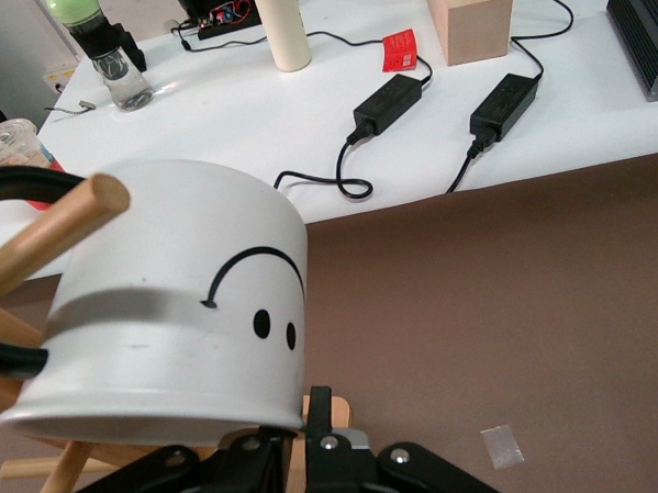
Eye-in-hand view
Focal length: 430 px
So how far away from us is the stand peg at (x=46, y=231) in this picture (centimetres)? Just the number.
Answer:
9.6
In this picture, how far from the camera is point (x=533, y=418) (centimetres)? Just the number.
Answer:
34.7
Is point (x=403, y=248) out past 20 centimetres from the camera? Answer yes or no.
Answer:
yes
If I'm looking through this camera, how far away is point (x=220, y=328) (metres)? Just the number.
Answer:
0.114
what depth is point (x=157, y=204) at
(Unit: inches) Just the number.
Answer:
5.2
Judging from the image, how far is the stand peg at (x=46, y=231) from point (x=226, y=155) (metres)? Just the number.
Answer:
0.588
